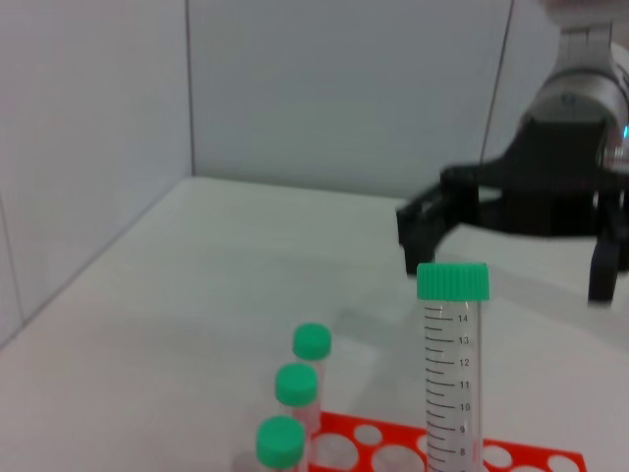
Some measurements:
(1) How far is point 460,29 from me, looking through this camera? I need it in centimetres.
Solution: I'd estimate 69.2 centimetres.
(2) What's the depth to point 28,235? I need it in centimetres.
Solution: Around 48.8 centimetres.
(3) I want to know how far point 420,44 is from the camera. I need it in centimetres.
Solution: Depth: 70.5 centimetres.
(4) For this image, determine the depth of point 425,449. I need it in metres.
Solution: 0.339 metres, roughly.
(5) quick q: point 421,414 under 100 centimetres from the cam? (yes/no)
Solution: Yes.
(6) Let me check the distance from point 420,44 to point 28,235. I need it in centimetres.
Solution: The distance is about 47.4 centimetres.
